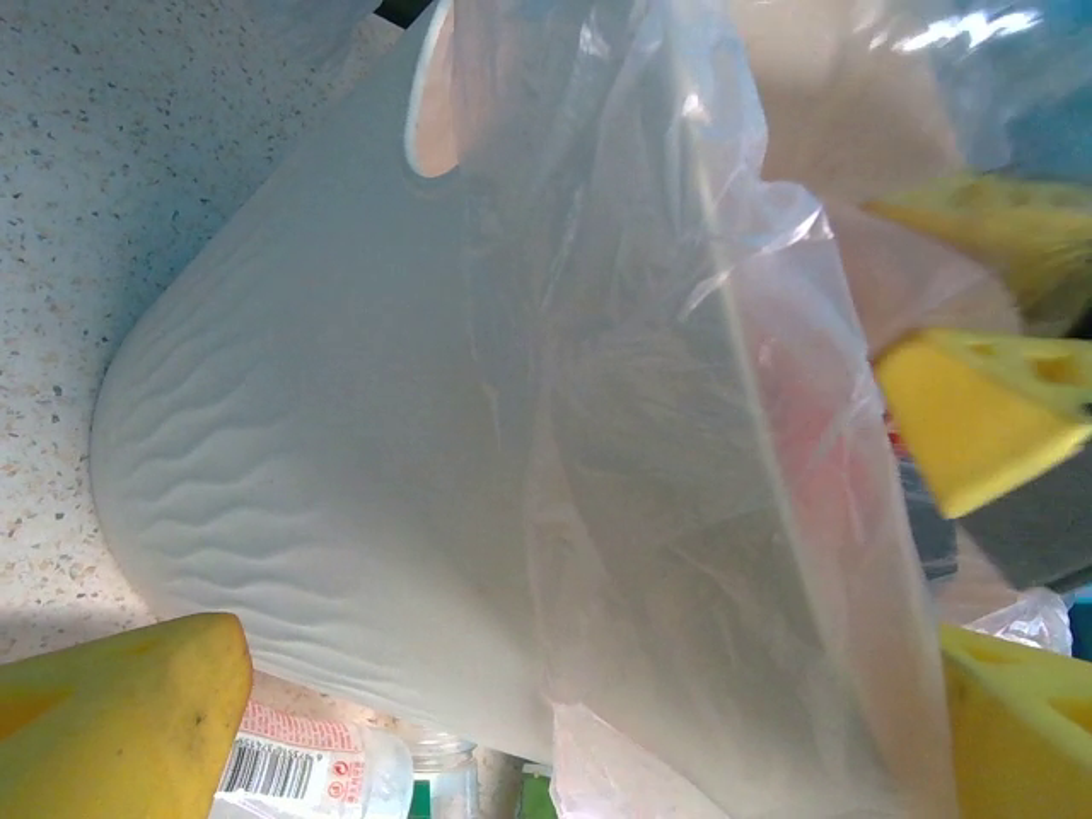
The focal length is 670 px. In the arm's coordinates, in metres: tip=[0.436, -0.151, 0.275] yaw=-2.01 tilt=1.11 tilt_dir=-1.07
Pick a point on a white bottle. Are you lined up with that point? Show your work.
White bottle: pixel (294, 766)
Going straight down, the gripper lands at: (47, 639)
Offset right in the image ≈ 0.081 m
Offset up in the image ≈ -0.047 m
Image right, in the arm's axes = (cos(yaw), sin(yaw)) = (cos(-2.01), sin(-2.01)) = (-0.425, -0.905)
Image up, in the arm's axes = (-sin(yaw), cos(yaw)) = (0.905, -0.425)
Move = offset right × image right + offset up × image up = 0.081 × (-0.425, -0.905) + (-0.047) × (0.905, -0.425) = (-0.077, -0.053) m
Goal = tip + move = (0.436, -0.151) + (-0.077, -0.053) = (0.359, -0.204) m
Distance to move = √((-0.077)² + (-0.053)²) = 0.093 m
Lined up (within 0.02 m)? 0.093 ≥ 0.02, so no
